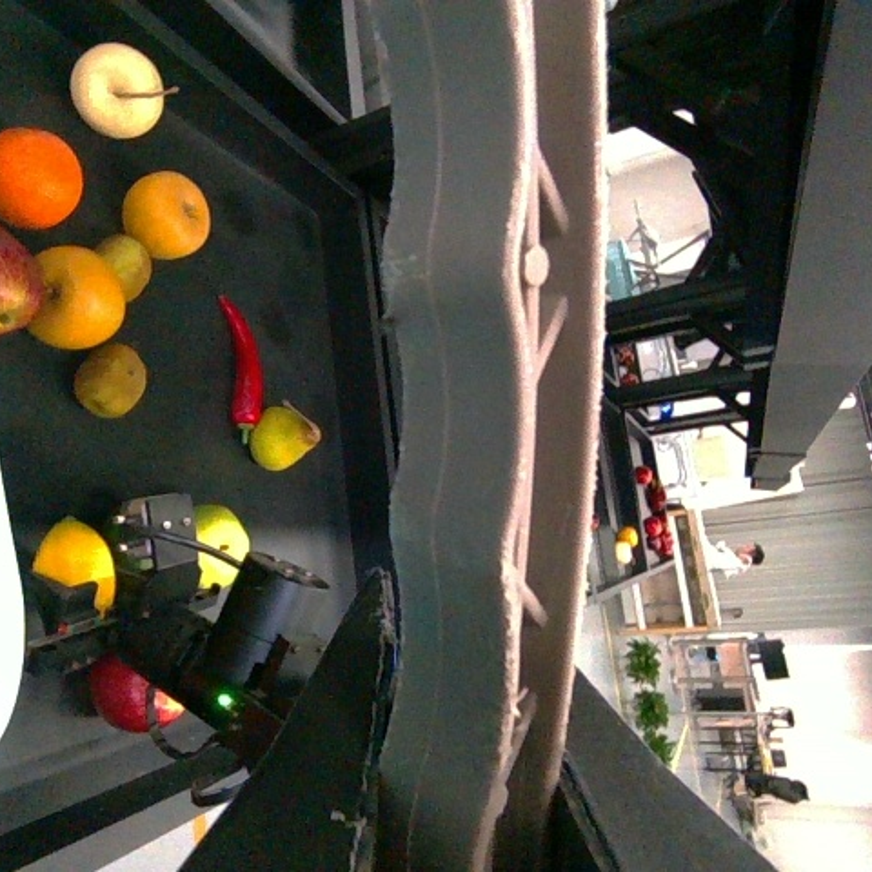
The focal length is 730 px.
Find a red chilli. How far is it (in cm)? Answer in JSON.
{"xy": [240, 362], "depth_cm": 79.1}
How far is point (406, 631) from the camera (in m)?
0.065
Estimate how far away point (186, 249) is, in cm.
69.2
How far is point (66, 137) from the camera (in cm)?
63.9
